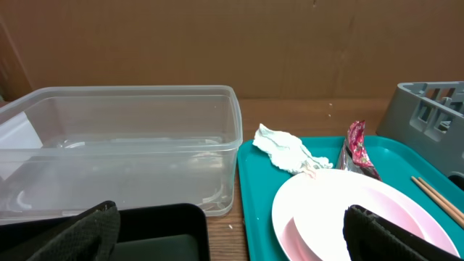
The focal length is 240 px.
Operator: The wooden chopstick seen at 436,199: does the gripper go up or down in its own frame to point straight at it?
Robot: The gripper should go down.
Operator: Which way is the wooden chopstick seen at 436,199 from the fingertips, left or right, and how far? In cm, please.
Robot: About 27.9 cm right, I think.
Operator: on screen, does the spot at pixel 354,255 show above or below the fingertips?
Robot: In the shot, the spot at pixel 354,255 is below the fingertips.
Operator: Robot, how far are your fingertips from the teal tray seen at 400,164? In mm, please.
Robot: That's about 407 mm.
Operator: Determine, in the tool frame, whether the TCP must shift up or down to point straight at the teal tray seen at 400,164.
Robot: Shift down.
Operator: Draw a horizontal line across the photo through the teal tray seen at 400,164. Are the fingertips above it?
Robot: No.
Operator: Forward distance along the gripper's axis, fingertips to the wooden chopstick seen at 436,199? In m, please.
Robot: Estimated 0.176 m.
